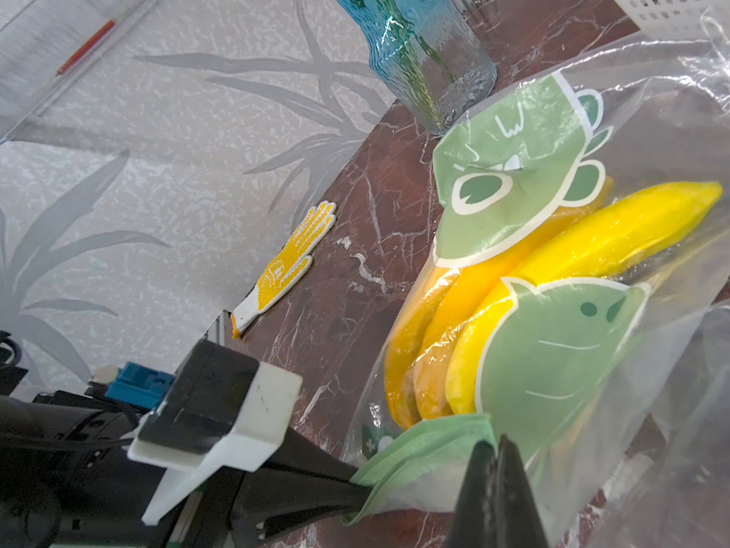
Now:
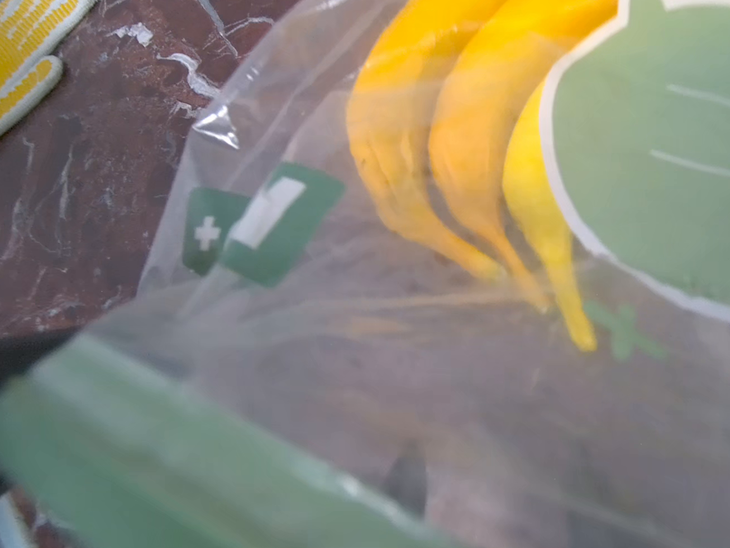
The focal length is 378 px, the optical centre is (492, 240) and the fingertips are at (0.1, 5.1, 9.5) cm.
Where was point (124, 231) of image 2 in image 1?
[313, 355]
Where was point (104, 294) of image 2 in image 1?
[298, 391]
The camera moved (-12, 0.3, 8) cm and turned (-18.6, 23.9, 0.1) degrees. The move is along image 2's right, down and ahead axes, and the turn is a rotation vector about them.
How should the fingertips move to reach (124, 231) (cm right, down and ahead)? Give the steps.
In image 1: (313, 355)
Lens distortion: small
Corrected for the turn = (313, 355) rotated by (18.6, -23.9, -0.1) degrees = (74, 246)
Parallax in x = 74 − 124 = -50 px
Pixels from centre = 74 − 492 = -418 px
Depth = (focal length × move right − pixels from centre × move ahead) / parallax = (378 × (-12) − (-418) × 8) / (-50) = (-4536 − (-3344)) / (-50) = -1192 / (-50) = 23.8 cm
Right of the camera = (x − centre x) × depth / focal length = (124 − 492) × 23.8 / 378 = -23.2 cm
Down from the camera = (y − centre y) × depth / focal length = (231 − 240) × 23.8 / 378 = -0.6 cm
Offset = (right, down, depth) − fingertips = (-23.2, -0.6, 23.8) − (0.1, 5.1, 9.5) = (-23.3, -5.7, 14.3) cm
Is that point where the fingertips would close? no
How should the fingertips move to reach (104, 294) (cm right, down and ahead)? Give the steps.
In image 1: (298, 391)
Lens distortion: small, but non-square pixels can throw off triangulation
Estimated depth ≈ 22.1 cm
Right of the camera ≈ -22.8 cm
Down from the camera ≈ 2.9 cm
Offset = (right, down, depth) − fingertips = (-22.8, 2.9, 22.1) − (0.1, 5.1, 9.5) = (-22.9, -2.2, 12.6) cm
Is that point where the fingertips would close? no
